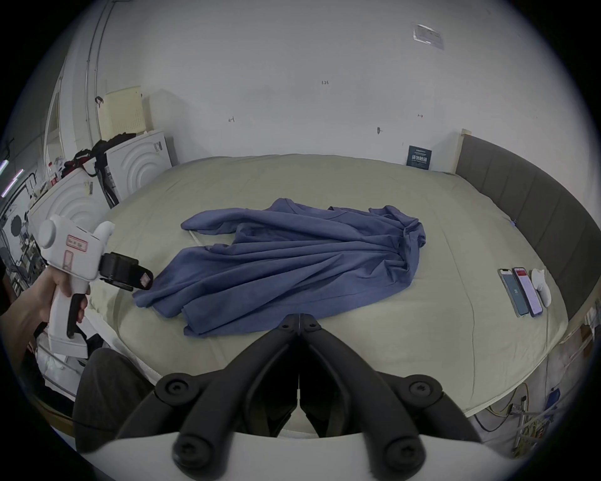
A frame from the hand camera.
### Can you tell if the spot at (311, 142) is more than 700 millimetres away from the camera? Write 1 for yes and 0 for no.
1

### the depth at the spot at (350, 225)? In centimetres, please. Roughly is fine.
Around 36 centimetres.

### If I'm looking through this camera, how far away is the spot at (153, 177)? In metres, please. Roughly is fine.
Around 0.98 metres.

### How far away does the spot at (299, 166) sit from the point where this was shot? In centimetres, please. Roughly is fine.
Around 77 centimetres.

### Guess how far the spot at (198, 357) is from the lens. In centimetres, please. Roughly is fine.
Around 18 centimetres.

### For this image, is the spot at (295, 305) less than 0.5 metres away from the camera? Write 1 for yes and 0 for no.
1

